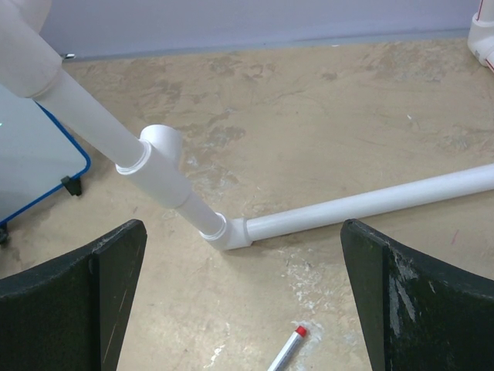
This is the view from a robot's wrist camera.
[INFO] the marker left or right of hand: right
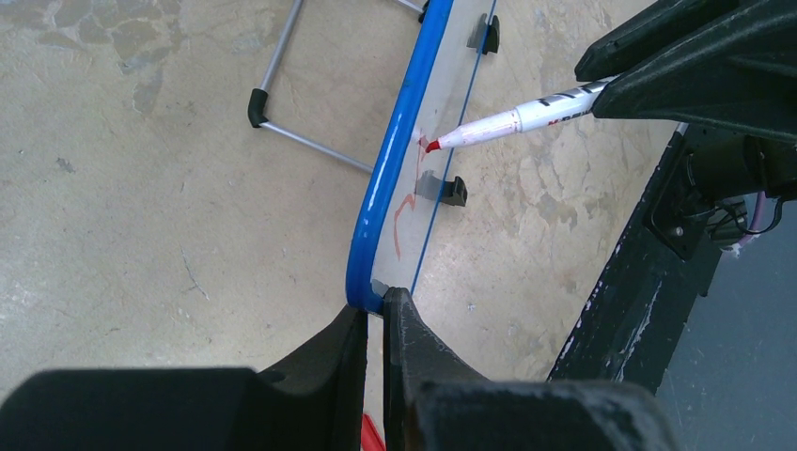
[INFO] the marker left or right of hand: right
